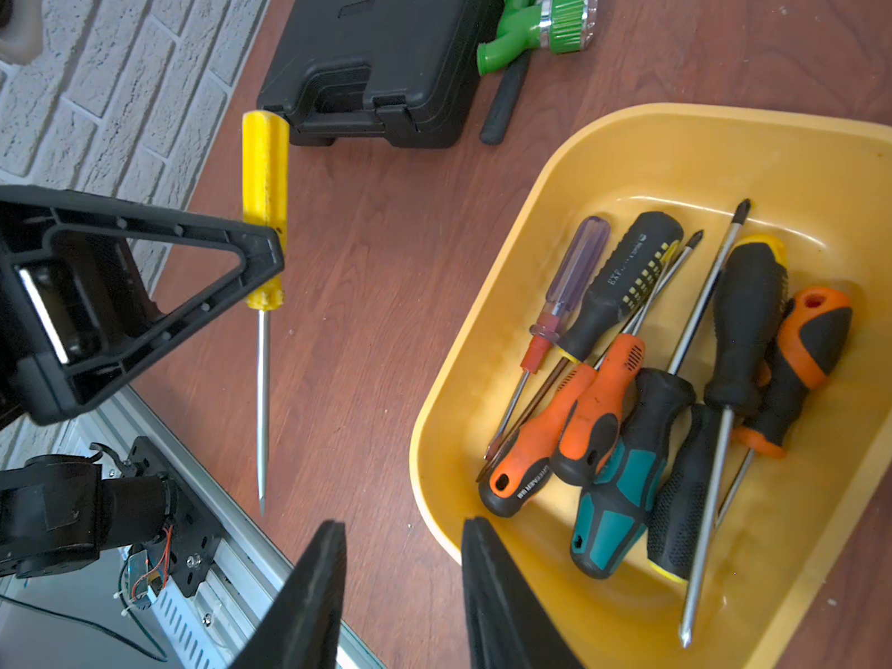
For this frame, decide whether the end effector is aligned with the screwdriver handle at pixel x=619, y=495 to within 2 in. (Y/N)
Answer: N.
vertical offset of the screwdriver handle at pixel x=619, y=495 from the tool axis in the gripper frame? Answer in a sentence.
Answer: The up/down offset of the screwdriver handle at pixel x=619, y=495 from the tool axis, in the gripper's own frame, is 2.7 in down.
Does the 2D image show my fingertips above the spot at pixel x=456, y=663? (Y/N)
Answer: Y.
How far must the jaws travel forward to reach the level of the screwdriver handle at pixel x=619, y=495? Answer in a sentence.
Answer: The fingertips would draw even with the screwdriver handle at pixel x=619, y=495 after a forward move of 2.9 in.
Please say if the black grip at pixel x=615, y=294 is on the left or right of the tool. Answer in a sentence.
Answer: For alignment with the black grip at pixel x=615, y=294, the direction of travel is right.
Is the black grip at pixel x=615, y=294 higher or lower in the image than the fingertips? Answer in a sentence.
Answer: The black grip at pixel x=615, y=294 is higher in the image.
